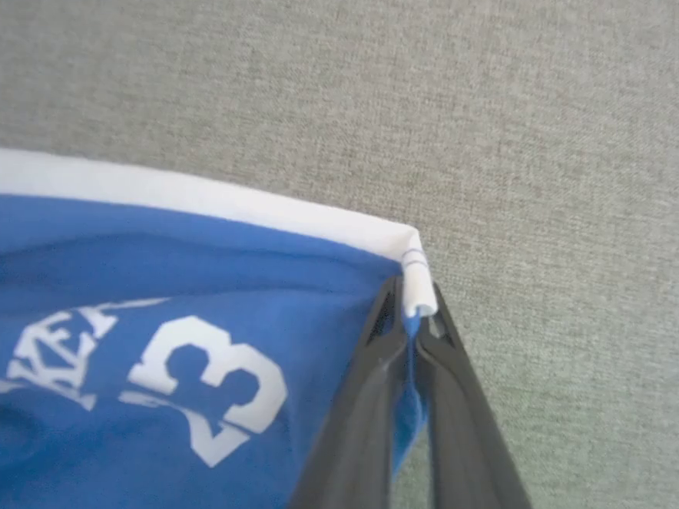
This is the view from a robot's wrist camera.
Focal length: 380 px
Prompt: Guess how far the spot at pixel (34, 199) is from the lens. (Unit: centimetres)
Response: Estimated at 11.2 cm.

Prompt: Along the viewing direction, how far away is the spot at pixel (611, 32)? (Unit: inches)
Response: I'd estimate 4.1 in.

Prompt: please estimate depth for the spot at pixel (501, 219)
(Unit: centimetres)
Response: Approximately 9.9 cm.

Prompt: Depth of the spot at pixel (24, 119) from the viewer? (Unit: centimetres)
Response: It's roughly 11.5 cm from the lens.

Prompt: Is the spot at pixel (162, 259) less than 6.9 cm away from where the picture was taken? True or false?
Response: false

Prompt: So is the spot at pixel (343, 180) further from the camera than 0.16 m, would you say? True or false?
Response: false

